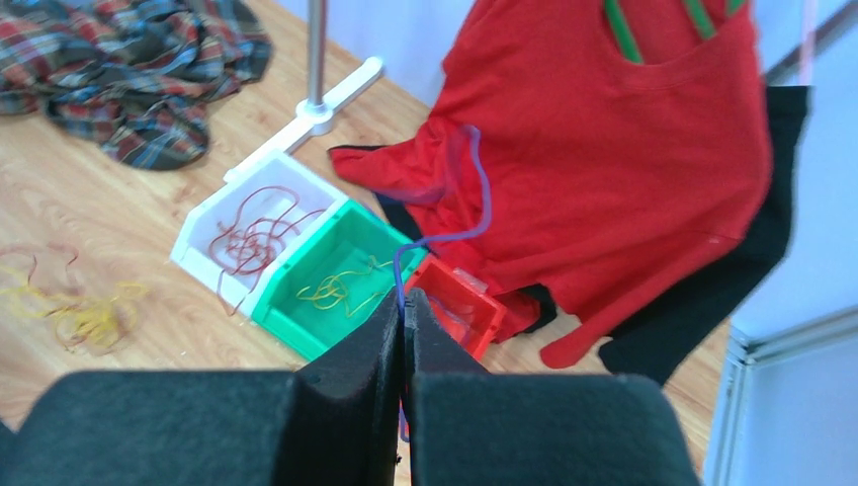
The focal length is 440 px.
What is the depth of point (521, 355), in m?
0.591
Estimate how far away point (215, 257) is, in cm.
53.6
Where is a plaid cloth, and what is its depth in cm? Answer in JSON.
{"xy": [117, 65], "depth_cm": 57.7}
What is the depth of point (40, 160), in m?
0.552
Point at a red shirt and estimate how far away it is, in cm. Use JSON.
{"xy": [626, 159], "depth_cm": 41.5}
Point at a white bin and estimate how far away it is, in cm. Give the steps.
Location: (278, 171)
Endpoints: (203, 282), (302, 165)
Apparent size = sqrt((302 - 203)**2 + (282 - 165)**2) = 153 px
Physical size ~ 18.5 cm
Depth = focal length * physical size / apparent size = 440 * 18.5 / 153 = 53.2 cm
